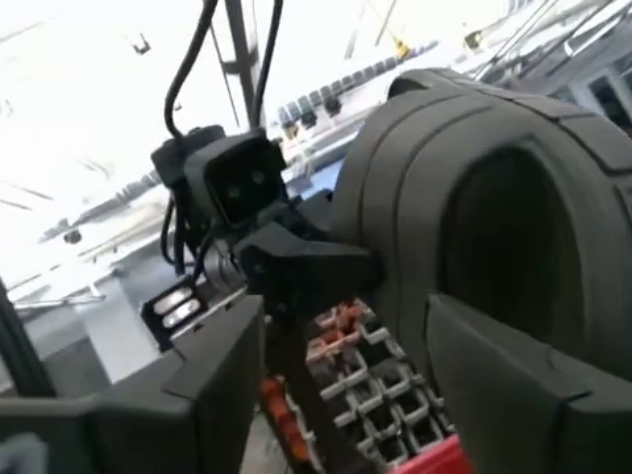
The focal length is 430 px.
Q1. Please report the distance between the lens and the spot at pixel x=387, y=433. (Unit: millimetres)
A1. 2246

Q2. Checking: how far is the spot at pixel x=462, y=443 from my camera right now, in millimetres?
A2. 88

Q3. Given the spot at pixel x=362, y=275 and the spot at pixel x=420, y=391, return the one closer to the camera.
A3. spot at pixel x=362, y=275

Q4. Find the depth of the spot at pixel x=389, y=249. (Unit: millimetres)
A4. 184

Q5. Which is closer: the spot at pixel x=500, y=407, the spot at pixel x=412, y=242?
A5. spot at pixel x=500, y=407

